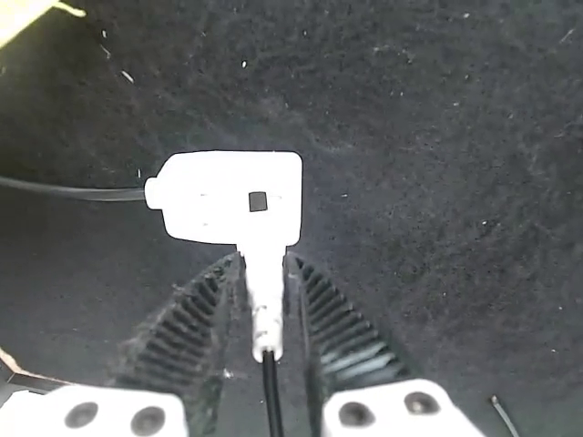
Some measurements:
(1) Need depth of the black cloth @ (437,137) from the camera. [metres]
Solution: around 0.137 m
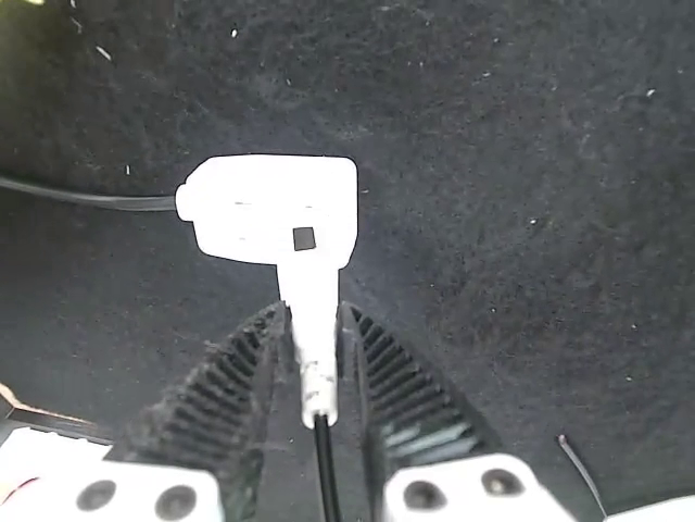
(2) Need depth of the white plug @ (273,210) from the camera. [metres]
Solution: around 0.126 m
